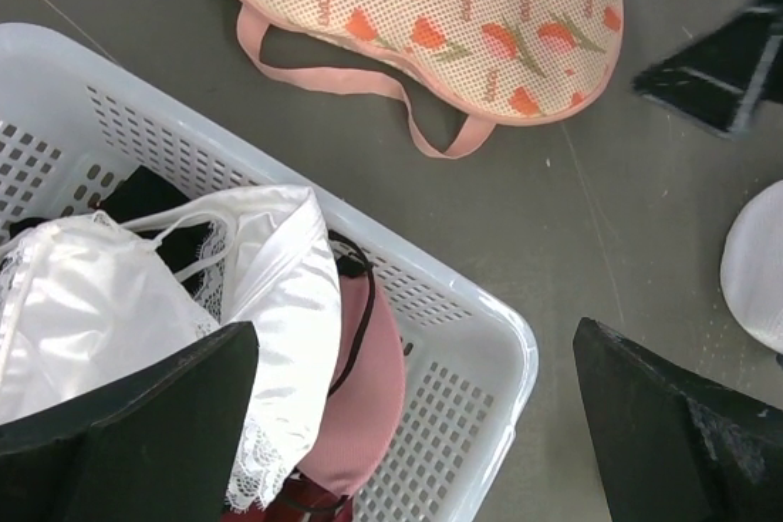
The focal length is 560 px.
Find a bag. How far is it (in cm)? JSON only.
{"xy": [502, 14], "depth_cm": 38.4}
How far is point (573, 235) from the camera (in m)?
0.46
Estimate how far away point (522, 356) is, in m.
0.33
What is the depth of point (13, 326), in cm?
29.6
